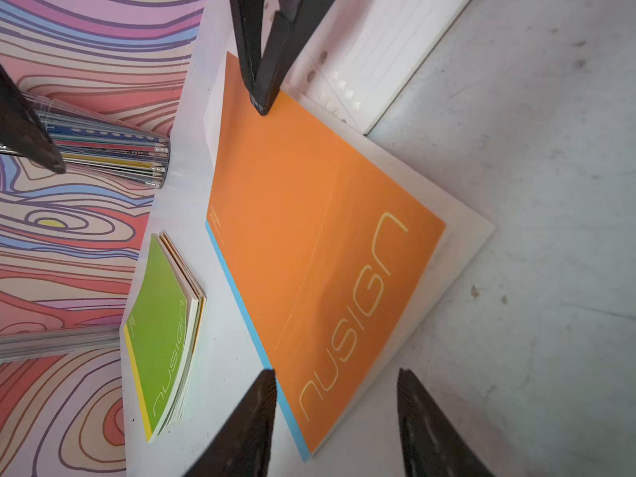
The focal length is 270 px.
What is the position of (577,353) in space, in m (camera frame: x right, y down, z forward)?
(0.075, 0.031, 0.073)

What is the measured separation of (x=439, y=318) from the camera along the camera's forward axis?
103 mm

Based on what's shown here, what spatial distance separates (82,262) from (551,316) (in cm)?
72.8

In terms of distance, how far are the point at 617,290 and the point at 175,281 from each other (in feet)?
1.138

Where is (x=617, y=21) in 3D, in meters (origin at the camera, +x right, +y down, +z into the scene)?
(0.087, -0.059, 0.071)

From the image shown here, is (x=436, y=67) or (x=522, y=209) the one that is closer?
(x=522, y=209)

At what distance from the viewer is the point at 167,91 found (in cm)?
44.7

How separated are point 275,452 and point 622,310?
188mm

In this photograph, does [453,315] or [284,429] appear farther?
[284,429]

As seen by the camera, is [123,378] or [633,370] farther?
[123,378]

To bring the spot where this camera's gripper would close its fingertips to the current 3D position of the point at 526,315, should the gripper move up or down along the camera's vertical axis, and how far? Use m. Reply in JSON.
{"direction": "up", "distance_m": 0.026}

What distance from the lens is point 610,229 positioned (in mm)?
70

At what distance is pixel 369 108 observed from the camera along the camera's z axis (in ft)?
0.440

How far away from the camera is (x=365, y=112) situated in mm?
136

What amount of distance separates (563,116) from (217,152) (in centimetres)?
27.8

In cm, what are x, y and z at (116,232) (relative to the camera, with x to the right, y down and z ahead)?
(-39.9, -1.1, 55.4)

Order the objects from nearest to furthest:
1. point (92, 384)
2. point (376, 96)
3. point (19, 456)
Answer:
1. point (376, 96)
2. point (19, 456)
3. point (92, 384)

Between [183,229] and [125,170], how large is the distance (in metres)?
0.170

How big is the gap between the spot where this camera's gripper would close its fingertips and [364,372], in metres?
0.036

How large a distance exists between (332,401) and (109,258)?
0.625 m

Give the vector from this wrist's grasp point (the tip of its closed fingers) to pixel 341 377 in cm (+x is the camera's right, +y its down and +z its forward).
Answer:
(0.6, 1.7, 4.0)

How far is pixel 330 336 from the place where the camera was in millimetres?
142

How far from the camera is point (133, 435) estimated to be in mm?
441

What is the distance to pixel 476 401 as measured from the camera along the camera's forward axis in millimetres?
92

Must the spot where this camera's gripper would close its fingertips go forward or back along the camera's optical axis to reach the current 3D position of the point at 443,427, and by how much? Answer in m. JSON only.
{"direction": "back", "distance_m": 0.029}

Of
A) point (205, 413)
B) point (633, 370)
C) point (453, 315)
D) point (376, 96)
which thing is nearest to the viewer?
point (633, 370)

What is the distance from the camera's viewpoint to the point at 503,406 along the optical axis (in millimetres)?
86
